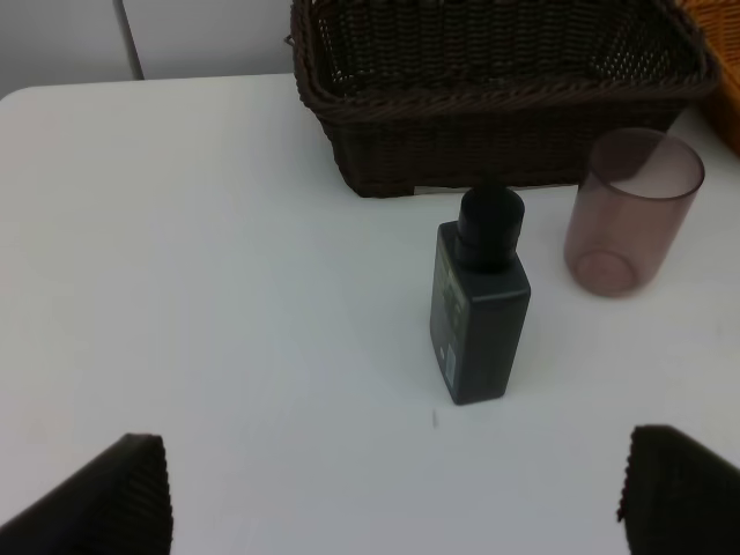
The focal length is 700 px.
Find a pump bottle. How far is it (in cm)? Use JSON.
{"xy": [479, 306], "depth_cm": 35.7}
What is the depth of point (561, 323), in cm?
47.2
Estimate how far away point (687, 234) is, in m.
0.525
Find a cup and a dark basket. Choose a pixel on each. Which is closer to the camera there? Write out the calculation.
Cup: at (631, 213), depth ~ 42.1 cm
Dark basket: at (498, 139), depth ~ 50.3 cm
Comparison: 42.1 < 50.3
Answer: cup
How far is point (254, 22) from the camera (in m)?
0.689
